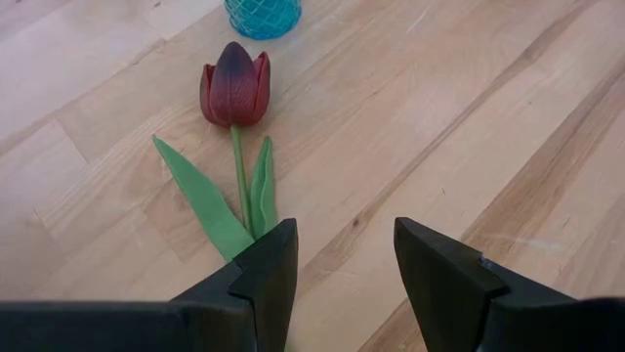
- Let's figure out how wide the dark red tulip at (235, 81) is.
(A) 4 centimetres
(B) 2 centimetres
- (A)
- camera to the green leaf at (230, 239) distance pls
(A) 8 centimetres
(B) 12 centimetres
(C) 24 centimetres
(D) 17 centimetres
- (D)
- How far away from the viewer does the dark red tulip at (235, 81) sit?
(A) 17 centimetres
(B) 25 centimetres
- (A)
